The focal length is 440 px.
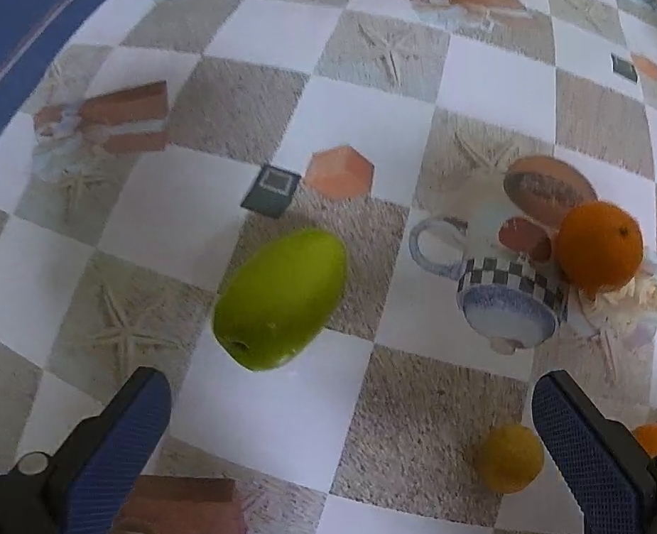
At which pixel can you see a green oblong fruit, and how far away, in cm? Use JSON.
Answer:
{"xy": [280, 288], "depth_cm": 14.1}

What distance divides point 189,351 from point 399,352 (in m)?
0.082

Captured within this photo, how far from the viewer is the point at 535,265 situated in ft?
0.577

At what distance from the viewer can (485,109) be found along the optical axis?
203 millimetres

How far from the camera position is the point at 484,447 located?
138 mm

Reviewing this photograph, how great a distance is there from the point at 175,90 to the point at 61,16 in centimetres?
16.0

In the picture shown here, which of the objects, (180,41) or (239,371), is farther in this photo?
(180,41)

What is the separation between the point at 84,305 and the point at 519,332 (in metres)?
0.186

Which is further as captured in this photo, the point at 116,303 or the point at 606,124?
the point at 606,124

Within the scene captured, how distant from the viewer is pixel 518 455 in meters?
0.130

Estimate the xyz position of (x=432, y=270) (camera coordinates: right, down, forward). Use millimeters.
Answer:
(43, 2, 176)

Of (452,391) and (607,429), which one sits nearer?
(607,429)

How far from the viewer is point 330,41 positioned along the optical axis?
0.220 meters

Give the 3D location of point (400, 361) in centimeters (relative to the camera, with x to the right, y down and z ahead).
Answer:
(2.7, 3.7, 16.3)

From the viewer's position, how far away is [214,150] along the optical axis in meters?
0.197

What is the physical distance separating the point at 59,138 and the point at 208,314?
140mm

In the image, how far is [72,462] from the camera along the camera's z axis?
2.68 inches

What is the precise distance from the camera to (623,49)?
228 mm
